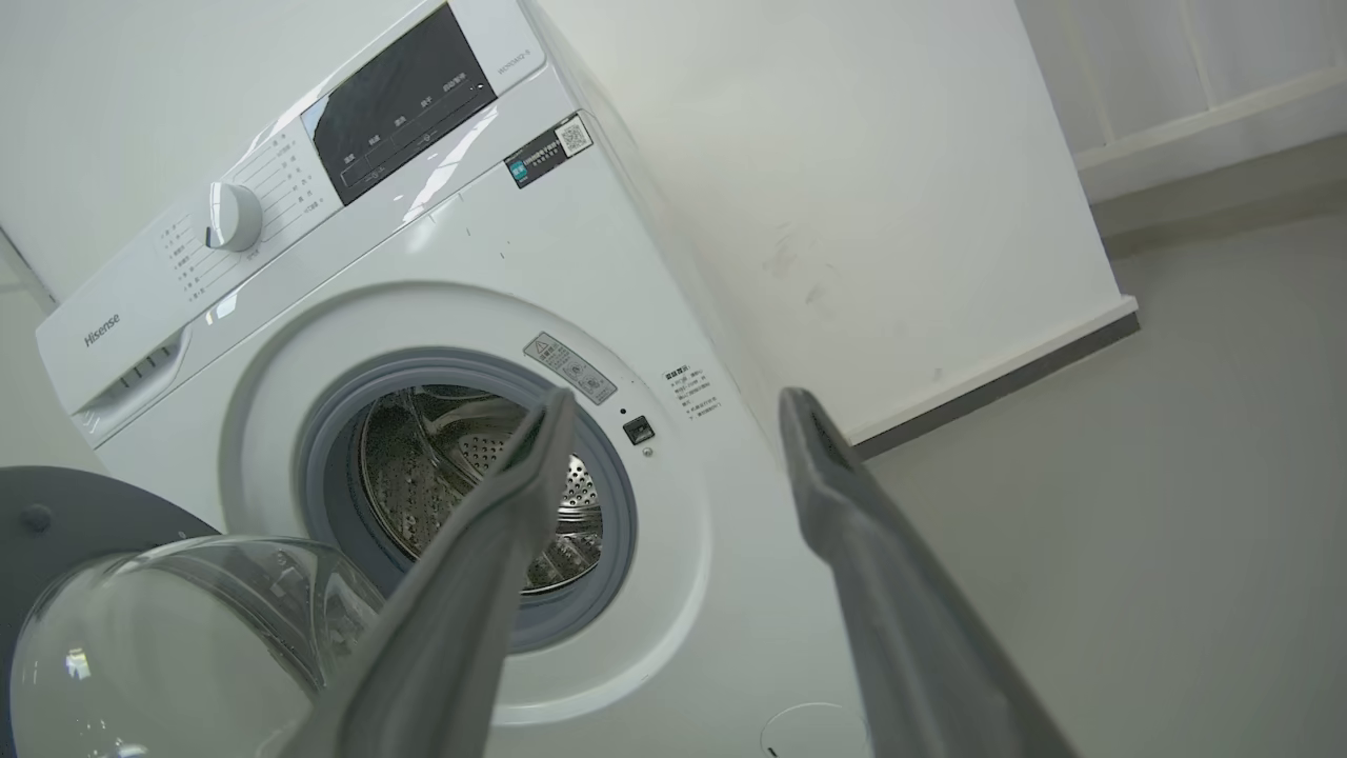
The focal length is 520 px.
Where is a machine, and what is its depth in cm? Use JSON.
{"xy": [475, 264], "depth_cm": 41.7}
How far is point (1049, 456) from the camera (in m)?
0.846
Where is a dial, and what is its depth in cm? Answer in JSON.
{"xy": [233, 215], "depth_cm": 41.1}
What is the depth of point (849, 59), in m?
0.891
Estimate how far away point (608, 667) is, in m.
0.560
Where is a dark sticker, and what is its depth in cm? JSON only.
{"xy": [547, 147], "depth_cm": 38.8}
